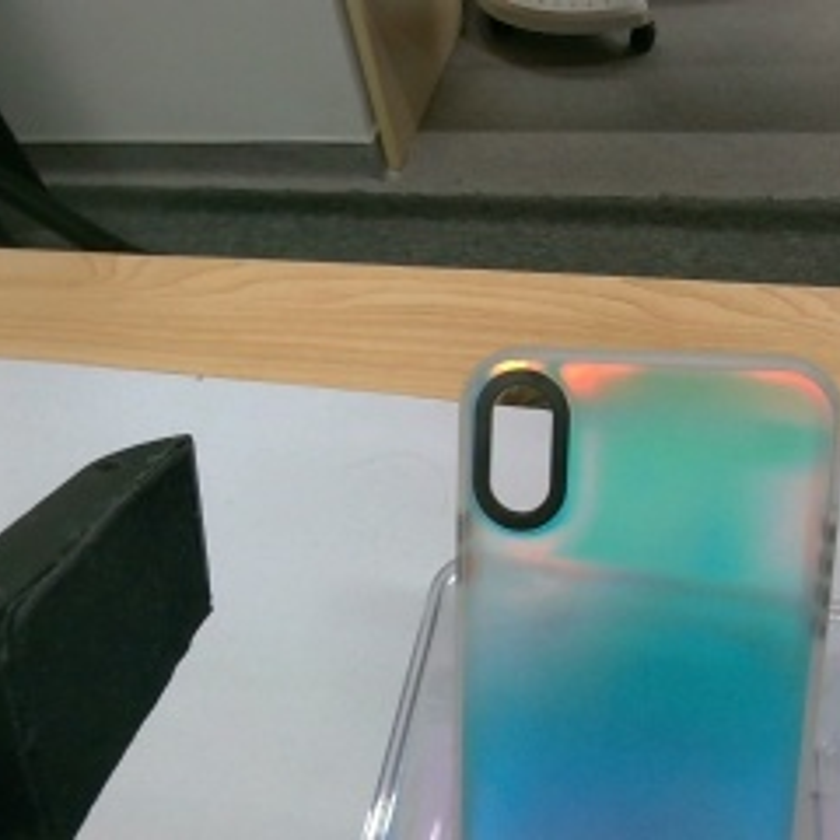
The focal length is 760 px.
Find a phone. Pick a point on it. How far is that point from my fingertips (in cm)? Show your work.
Where the fingertips would meet: at (530, 462), depth ≈ 11.2 cm
Phone: at (645, 526), depth ≈ 14.7 cm
Forward = object depth − fingertip depth = 14.7 − 11.2 = 3.5 cm
Right of the fingertips ≈ 2.5 cm
Down from the fingertips ≈ 1.5 cm
Total distance = √(forward² + right² + down²) = √(3.5² + 2.5² + 1.5²) = 4.6 cm
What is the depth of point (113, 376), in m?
0.33
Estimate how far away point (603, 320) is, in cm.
33.9
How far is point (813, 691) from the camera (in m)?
0.15
